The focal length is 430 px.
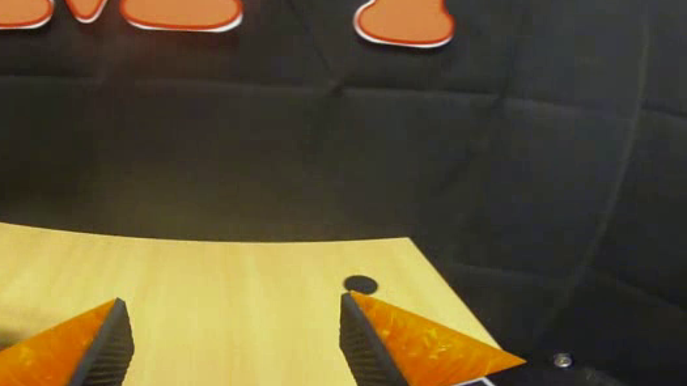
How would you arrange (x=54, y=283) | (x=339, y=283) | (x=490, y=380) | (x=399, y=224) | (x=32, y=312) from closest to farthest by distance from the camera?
1. (x=490, y=380)
2. (x=32, y=312)
3. (x=54, y=283)
4. (x=339, y=283)
5. (x=399, y=224)

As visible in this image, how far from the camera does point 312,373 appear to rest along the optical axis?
18.33 inches

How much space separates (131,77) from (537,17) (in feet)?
2.08

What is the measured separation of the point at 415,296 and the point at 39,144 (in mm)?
608

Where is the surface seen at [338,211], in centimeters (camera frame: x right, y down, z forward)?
(-0.7, 3.3, 67.2)

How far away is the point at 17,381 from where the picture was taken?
0.07 m

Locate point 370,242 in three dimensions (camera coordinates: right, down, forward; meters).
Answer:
(0.052, 0.101, 0.745)

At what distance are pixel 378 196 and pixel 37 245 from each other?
559mm

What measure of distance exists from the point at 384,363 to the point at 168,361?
416 millimetres

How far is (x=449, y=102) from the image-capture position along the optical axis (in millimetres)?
618

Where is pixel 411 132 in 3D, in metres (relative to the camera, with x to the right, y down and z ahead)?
(0.105, -0.098, 0.626)

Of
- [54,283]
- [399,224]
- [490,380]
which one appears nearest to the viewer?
[490,380]

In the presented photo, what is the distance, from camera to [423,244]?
30.51 inches

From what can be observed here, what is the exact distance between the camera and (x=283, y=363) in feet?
1.55

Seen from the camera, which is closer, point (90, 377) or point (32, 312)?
point (90, 377)

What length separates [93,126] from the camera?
0.47 metres

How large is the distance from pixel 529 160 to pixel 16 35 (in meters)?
0.85

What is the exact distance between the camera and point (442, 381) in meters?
0.10

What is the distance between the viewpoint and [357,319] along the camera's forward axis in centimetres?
14.0

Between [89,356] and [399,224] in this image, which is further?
[399,224]

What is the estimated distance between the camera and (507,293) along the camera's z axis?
897mm

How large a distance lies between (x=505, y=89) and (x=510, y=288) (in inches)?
20.21

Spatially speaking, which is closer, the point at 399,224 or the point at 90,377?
the point at 90,377
